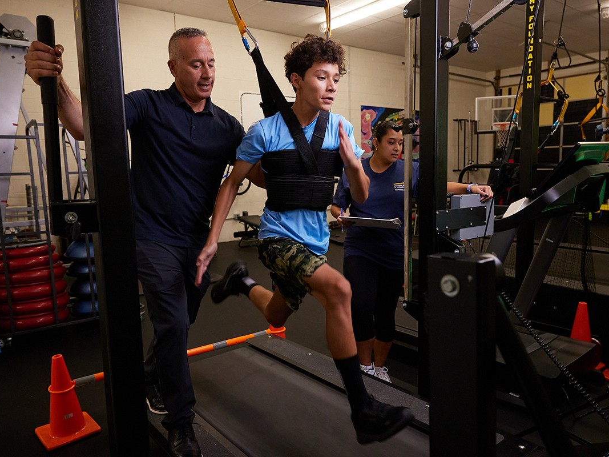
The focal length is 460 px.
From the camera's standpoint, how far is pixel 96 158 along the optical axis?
1282 millimetres

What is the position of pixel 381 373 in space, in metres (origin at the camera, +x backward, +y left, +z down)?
(-2.77, -0.47, 0.88)

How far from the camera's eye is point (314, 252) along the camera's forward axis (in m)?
2.02

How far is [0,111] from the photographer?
4039mm

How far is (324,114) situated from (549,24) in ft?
27.0

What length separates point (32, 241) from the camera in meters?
4.02

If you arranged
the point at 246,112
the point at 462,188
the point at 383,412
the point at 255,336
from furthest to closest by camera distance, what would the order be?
the point at 246,112
the point at 255,336
the point at 462,188
the point at 383,412

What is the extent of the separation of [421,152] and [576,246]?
256 cm

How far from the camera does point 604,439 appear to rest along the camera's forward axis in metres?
2.26

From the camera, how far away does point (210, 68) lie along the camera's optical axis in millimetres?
2107

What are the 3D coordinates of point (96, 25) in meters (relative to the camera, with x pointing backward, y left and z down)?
(-1.24, 0.55, -0.54)

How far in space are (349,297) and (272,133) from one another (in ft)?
2.55

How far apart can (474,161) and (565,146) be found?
3.03 metres

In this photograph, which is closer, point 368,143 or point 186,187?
point 186,187

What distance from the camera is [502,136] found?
800 centimetres

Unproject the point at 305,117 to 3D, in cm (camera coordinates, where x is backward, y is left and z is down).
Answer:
(-206, 0, -50)

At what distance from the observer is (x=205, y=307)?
468cm

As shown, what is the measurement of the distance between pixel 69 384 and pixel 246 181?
5960mm

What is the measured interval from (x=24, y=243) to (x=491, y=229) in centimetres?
370

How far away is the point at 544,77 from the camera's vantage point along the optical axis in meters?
11.2

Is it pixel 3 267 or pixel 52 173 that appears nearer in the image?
pixel 52 173

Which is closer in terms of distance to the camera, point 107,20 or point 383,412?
point 107,20

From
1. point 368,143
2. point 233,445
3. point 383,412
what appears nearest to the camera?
point 383,412
